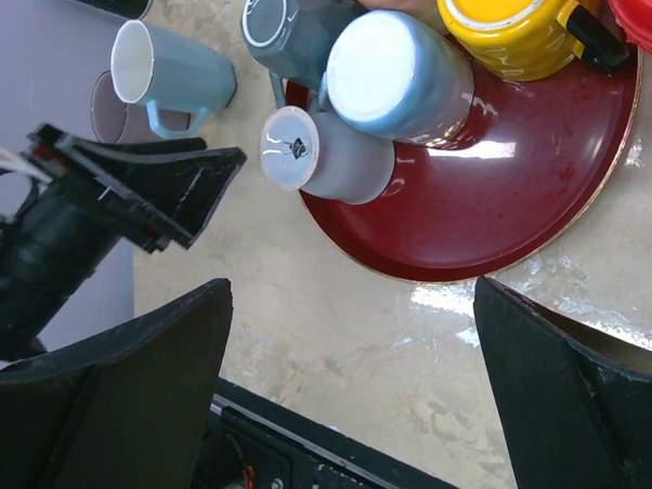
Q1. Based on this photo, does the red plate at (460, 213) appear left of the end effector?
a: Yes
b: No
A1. b

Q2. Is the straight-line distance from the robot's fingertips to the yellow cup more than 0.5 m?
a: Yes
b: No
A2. b

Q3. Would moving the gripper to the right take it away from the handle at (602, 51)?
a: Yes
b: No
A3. b

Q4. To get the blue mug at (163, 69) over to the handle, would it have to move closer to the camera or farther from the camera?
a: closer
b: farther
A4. a

